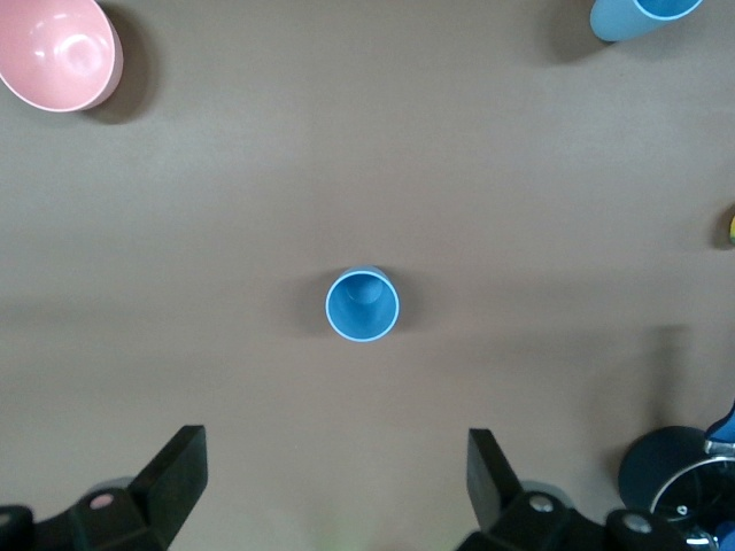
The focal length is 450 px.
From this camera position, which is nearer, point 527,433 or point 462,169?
point 462,169

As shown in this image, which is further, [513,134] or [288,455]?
[288,455]

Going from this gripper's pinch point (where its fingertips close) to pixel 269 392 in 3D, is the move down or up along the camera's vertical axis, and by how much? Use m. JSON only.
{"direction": "down", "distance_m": 0.098}

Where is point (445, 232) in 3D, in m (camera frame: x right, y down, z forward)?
(0.095, -0.057, 0.565)

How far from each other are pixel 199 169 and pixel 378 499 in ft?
1.701

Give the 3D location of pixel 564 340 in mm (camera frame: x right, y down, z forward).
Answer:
(260, 84, 592)

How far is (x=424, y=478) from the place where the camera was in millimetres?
635

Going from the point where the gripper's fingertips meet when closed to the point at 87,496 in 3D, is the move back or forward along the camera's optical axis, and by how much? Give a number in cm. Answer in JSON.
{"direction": "back", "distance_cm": 5.9}

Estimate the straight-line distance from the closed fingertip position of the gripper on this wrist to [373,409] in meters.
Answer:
0.467

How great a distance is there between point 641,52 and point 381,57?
0.308 m

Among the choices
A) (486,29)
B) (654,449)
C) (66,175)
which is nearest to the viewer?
(486,29)

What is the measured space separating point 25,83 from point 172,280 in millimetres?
277

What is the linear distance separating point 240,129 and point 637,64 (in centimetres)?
48.3

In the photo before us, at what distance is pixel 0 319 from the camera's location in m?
0.593

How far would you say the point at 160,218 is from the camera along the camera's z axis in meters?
0.564

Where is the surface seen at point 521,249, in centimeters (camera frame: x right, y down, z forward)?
(19.4, -3.5, 56.9)

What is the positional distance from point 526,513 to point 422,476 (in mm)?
583

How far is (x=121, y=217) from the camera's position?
1.852 ft

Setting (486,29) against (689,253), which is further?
(689,253)

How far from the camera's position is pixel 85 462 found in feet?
2.081

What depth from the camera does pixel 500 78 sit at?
0.529m

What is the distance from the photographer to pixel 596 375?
0.602 meters

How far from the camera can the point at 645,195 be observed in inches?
21.82

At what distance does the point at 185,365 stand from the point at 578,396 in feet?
1.772

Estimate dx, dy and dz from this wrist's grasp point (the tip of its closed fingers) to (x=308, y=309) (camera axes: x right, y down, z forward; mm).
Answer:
(-71, -18, 423)

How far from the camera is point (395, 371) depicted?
603 millimetres

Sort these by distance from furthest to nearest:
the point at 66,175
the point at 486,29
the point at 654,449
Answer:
the point at 654,449 → the point at 66,175 → the point at 486,29
